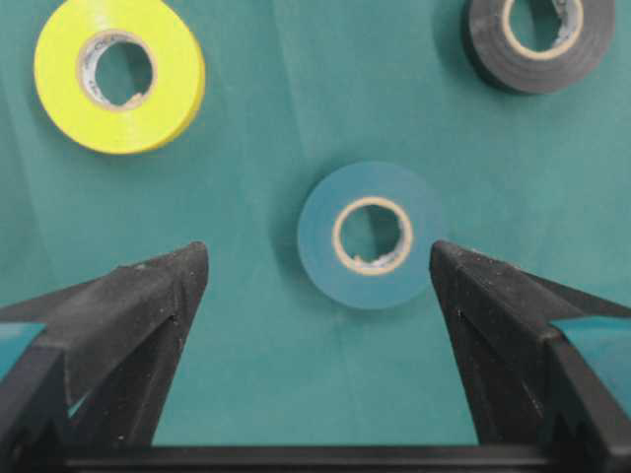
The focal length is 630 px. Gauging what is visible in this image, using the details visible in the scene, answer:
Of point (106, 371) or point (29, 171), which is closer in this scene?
point (106, 371)

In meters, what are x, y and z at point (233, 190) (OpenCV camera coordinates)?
(-0.037, -0.020, 0.311)

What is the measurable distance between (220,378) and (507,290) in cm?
23.0

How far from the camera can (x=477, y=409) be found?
0.129 m

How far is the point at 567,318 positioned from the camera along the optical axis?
0.102 m

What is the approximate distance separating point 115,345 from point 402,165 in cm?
22.0

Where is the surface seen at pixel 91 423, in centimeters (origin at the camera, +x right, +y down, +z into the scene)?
(-4.4, 3.9, 12.7)

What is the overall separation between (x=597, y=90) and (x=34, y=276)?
0.967 feet

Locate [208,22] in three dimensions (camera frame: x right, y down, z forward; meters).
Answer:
(-0.047, -0.101, 0.300)

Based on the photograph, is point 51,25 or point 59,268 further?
point 59,268

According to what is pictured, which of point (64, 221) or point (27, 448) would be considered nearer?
point (27, 448)

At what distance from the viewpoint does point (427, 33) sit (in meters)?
0.303

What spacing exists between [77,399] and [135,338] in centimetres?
2.2

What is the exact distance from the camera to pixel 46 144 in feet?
1.005

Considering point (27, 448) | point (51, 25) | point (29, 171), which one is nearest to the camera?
point (27, 448)

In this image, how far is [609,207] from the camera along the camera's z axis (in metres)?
0.315

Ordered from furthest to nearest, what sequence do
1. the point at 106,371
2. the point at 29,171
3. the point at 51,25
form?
the point at 29,171 > the point at 51,25 > the point at 106,371

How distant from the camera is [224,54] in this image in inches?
11.91

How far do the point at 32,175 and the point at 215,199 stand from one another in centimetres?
9.1

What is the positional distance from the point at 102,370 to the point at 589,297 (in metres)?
0.088

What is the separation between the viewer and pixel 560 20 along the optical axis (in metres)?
0.301

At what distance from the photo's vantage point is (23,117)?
0.999 ft

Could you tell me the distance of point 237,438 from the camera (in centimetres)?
32.6
